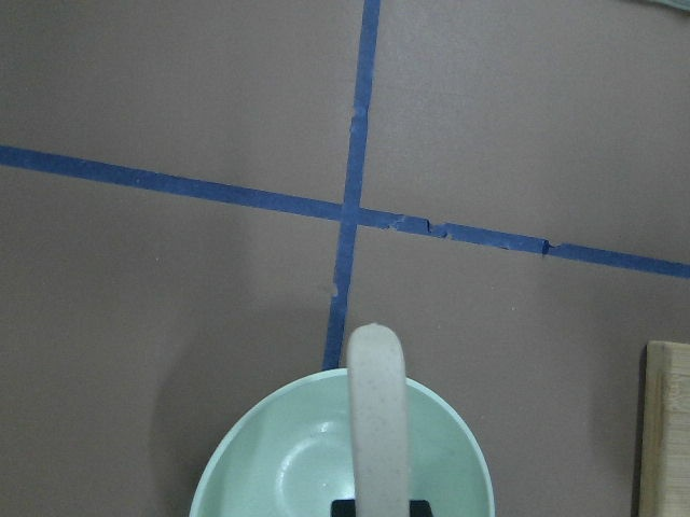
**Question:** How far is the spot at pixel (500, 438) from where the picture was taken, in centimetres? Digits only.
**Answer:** 29.3

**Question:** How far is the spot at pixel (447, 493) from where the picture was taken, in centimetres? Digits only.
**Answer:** 25.0

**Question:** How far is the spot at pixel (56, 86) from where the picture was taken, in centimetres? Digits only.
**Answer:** 25.6

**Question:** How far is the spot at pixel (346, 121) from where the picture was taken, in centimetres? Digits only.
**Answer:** 28.8

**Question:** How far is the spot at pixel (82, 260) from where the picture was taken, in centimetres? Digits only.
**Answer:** 25.1

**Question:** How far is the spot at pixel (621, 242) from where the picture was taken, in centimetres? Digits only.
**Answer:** 32.4

